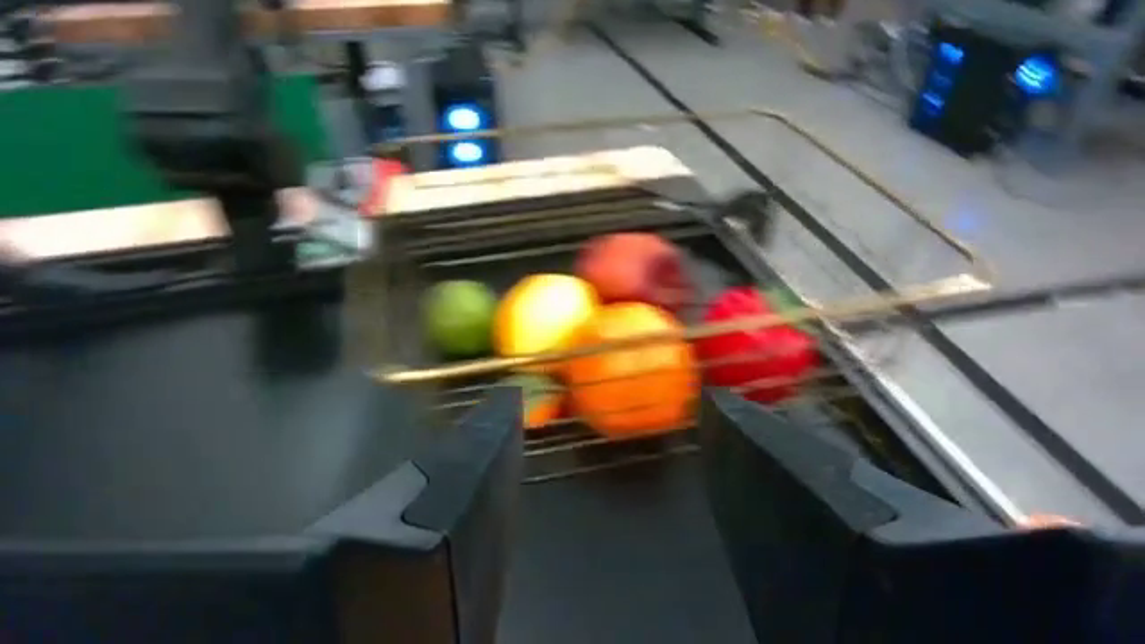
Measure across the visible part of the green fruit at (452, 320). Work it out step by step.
True size: about 4.5 cm
Edge pixels: (423, 320), (492, 320)
Size in pixels = 492 - 423 = 69 px
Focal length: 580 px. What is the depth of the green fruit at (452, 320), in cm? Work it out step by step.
Distance from the camera = focal length * true size / size in pixels = 580 * 4.5 / 69 = 37.8 cm
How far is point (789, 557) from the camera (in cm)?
7.2
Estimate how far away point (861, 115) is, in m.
3.064
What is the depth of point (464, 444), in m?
0.080
